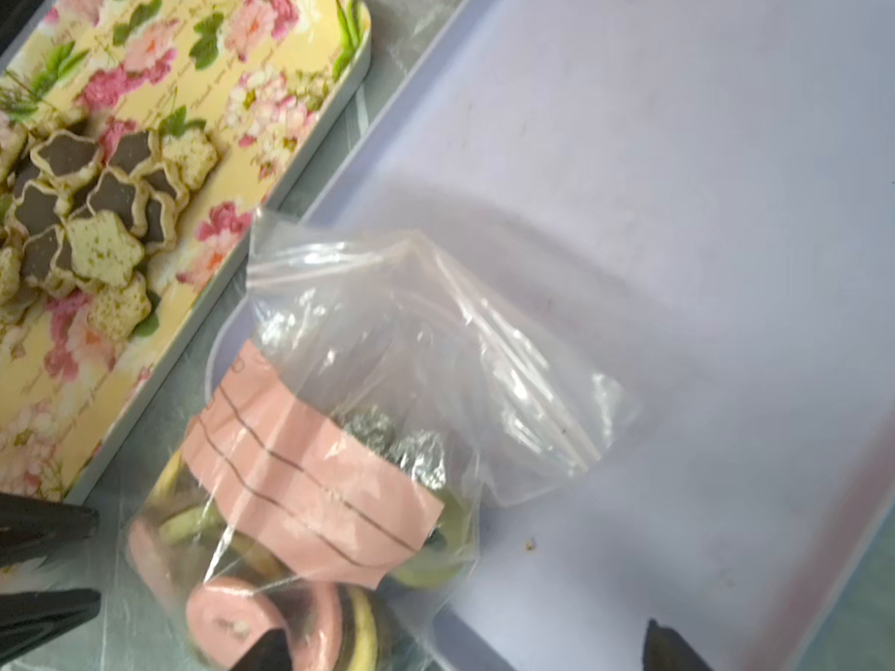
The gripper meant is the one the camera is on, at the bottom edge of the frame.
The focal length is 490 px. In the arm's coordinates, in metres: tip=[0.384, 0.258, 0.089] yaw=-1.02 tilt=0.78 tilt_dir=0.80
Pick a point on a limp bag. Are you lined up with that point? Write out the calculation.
Limp bag: at (315, 539)
Where the gripper would land if lowered vertically: (524, 605)
Error right in the image ≈ -0.052 m
Error up in the image ≈ 0.019 m
Image right, in the arm's axes = (cos(yaw), sin(yaw)) = (cos(-1.02), sin(-1.02)) = (0.523, -0.852)
Image up, in the arm's axes = (-sin(yaw), cos(yaw)) = (0.852, 0.523)
Move = error right · image right + error up · image up = -0.052 · (0.523, -0.852) + 0.019 · (0.852, 0.523) = (-0.011, 0.054) m
New position = tip + move = (0.384, 0.258) + (-0.011, 0.054) = (0.373, 0.312) m
Length of the move = √((-0.011)² + 0.054²) = 0.055 m
Lined up (within 0.02 m)? 0.055 ≥ 0.02, so no
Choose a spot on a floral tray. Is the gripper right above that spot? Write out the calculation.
Floral tray: at (183, 34)
Where the gripper would land if lowered vertically: (524, 605)
Error right in the image ≈ -0.185 m
Error up in the image ≈ 0.268 m
Image right, in the arm's axes = (cos(yaw), sin(yaw)) = (cos(-1.02), sin(-1.02)) = (0.523, -0.852)
Image up, in the arm's axes = (-sin(yaw), cos(yaw)) = (0.852, 0.523)
Move = error right · image right + error up · image up = -0.185 · (0.523, -0.852) + 0.268 · (0.852, 0.523) = (0.132, 0.298) m
New position = tip + move = (0.384, 0.258) + (0.132, 0.298) = (0.516, 0.556) m
Length of the move = √(0.132² + 0.298²) = 0.326 m
Lined up (within 0.02 m)? 0.326 ≥ 0.02, so no
